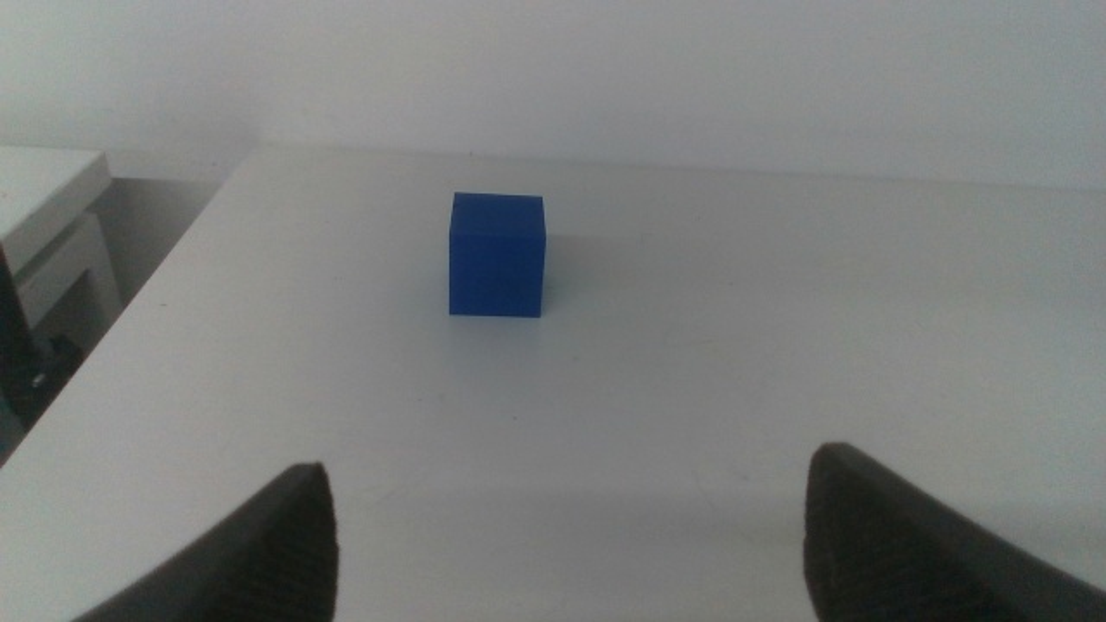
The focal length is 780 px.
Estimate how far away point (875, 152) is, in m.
0.631
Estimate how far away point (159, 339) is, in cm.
40.0
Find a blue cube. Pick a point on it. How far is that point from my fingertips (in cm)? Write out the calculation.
Where the fingertips would meet: pixel (578, 515), depth ≈ 11.9 cm
Blue cube: pixel (498, 254), depth ≈ 41.4 cm
Ahead = object depth − fingertip depth = 41.4 − 11.9 = 29.5 cm
Right of the fingertips ≈ -3.2 cm
Down from the fingertips ≈ -6.1 cm
Total distance = √(ahead² + right² + down²) = √(29.5² + (-3.2)² + (-6.1)²) = 30.3 cm
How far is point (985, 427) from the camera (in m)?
0.379
